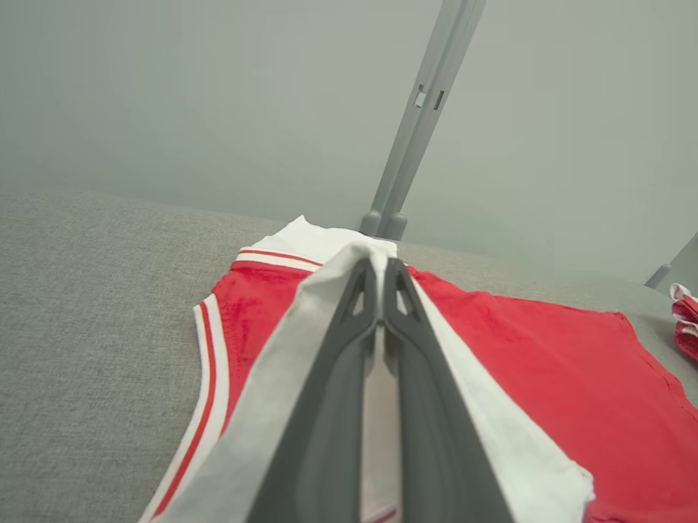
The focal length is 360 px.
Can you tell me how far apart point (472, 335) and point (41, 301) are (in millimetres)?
299

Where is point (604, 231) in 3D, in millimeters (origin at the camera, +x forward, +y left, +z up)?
(867, -663, 78)

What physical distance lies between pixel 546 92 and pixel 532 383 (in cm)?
57.0

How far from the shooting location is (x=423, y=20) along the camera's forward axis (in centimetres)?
50.1

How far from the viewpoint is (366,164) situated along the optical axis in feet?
2.114

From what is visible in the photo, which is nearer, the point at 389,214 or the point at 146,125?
the point at 146,125

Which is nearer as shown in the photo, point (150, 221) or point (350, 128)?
point (150, 221)

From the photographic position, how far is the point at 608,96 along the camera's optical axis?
0.626 m

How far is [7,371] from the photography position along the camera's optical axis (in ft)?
0.595

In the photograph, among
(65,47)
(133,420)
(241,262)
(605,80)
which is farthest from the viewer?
(605,80)

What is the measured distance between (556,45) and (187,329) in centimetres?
68.6

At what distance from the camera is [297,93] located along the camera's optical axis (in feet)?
1.801

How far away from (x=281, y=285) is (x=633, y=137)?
83.1 cm

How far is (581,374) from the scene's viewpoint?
29.5 cm

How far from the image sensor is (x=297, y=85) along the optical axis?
542 millimetres

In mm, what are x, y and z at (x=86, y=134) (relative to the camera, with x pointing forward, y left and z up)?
(540, 400, 194)

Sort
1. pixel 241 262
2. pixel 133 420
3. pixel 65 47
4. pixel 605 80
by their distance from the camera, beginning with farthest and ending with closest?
pixel 605 80
pixel 65 47
pixel 241 262
pixel 133 420

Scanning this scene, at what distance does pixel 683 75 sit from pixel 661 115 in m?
0.081

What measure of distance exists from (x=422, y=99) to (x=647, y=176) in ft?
2.051

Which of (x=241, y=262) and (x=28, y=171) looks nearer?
(x=241, y=262)

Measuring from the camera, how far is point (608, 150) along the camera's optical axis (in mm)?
707

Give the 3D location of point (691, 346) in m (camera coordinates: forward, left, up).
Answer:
(0.363, -0.382, -0.096)

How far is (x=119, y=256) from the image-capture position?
0.868ft
